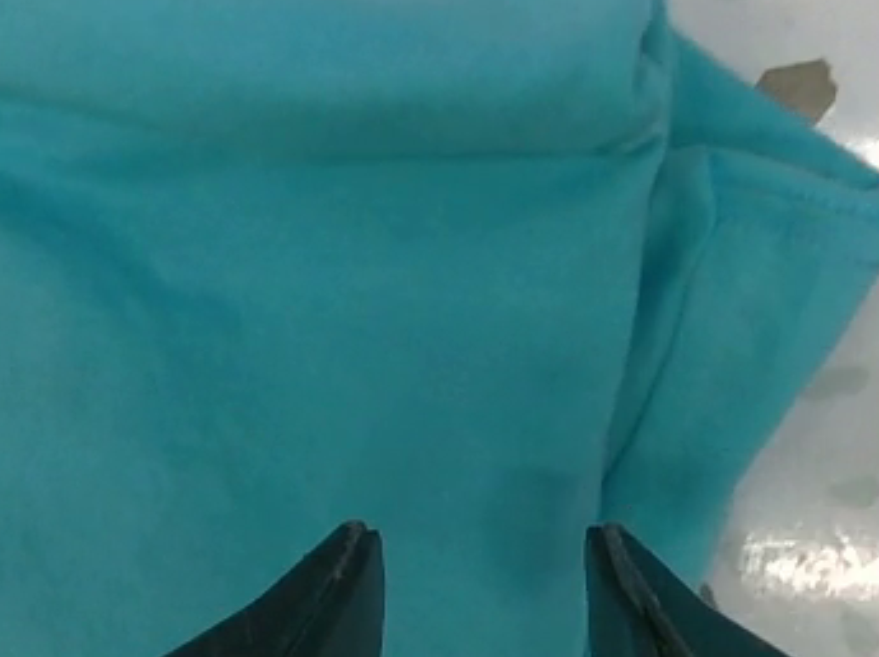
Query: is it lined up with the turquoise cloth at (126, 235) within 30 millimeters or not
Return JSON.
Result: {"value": false}
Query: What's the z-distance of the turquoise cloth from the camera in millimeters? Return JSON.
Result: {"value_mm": 189}
